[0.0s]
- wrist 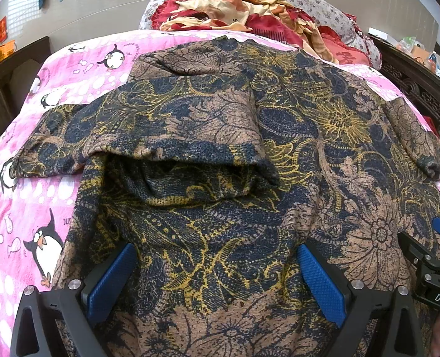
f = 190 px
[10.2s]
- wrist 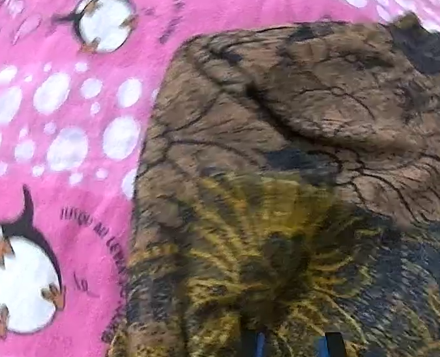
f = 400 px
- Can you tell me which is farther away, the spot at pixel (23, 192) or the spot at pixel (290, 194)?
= spot at pixel (23, 192)
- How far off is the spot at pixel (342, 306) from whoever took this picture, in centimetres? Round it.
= 12
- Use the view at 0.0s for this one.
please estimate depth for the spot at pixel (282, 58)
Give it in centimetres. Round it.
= 23
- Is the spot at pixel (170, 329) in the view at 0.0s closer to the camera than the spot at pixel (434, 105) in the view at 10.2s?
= Yes
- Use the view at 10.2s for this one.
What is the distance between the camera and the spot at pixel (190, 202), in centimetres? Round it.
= 12
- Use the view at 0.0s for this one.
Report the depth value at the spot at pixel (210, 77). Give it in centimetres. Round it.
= 18
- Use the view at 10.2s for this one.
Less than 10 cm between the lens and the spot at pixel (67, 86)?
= No
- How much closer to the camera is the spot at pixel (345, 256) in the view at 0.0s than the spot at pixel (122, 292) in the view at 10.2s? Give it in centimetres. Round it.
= 3
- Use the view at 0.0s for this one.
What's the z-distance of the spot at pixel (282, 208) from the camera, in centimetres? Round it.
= 11
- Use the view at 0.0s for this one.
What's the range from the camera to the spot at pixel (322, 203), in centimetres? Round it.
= 12
